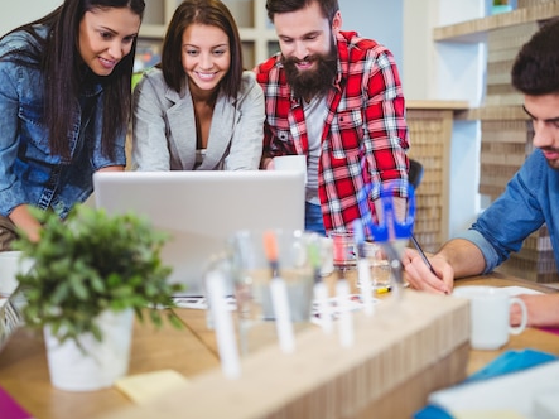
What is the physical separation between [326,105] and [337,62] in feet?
0.49

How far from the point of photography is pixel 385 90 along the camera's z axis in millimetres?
2384

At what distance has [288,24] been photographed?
2.24m

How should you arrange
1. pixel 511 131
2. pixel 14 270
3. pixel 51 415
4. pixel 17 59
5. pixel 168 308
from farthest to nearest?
pixel 511 131, pixel 17 59, pixel 14 270, pixel 168 308, pixel 51 415

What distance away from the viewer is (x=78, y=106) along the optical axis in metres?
2.02

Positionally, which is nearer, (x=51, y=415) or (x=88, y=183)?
(x=51, y=415)

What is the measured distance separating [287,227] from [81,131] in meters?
0.94

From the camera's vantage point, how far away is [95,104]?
6.86ft

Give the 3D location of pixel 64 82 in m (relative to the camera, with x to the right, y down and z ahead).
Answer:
(-0.58, -0.34, 1.94)

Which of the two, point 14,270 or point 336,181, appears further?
point 336,181

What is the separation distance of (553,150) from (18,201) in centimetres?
135

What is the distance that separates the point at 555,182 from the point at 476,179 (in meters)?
2.70

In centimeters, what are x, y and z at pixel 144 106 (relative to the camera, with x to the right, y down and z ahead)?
(-40, -30, 210)

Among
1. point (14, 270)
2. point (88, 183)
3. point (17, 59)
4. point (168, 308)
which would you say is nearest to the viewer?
point (168, 308)

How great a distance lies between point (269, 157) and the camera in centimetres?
243

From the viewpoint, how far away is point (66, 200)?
86.3 inches

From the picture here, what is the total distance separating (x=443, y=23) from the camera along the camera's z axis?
4.18 metres

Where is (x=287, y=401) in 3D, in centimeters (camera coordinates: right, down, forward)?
(1, 18, 65)

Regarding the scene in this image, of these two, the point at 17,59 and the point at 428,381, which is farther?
the point at 17,59

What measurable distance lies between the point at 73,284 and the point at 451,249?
992 mm

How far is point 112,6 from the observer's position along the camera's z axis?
1.91 meters

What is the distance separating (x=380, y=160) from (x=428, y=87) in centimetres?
196

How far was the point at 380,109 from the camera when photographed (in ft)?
7.84
